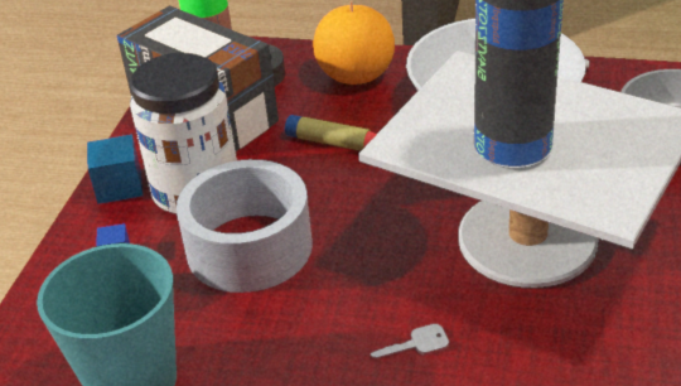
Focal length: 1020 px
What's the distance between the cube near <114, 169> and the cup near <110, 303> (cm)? Straight line: 16.6 centimetres.
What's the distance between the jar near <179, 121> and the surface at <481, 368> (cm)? Straight line: 28.1 centimetres.
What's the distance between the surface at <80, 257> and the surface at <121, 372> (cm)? Straight line: 8.0 centimetres.
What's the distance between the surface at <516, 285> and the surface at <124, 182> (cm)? Straight line: 32.3 centimetres.
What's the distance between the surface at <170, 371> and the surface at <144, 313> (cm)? Straight line: 4.6 centimetres.
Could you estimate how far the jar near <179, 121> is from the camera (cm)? The jar near <179, 121> sits about 75.3 centimetres away.
